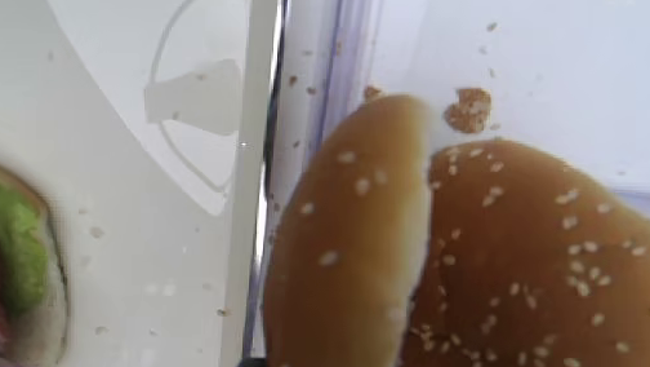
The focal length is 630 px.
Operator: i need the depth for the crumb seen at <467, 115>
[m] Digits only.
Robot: 0.196
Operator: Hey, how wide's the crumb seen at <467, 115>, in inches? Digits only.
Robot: 0.5
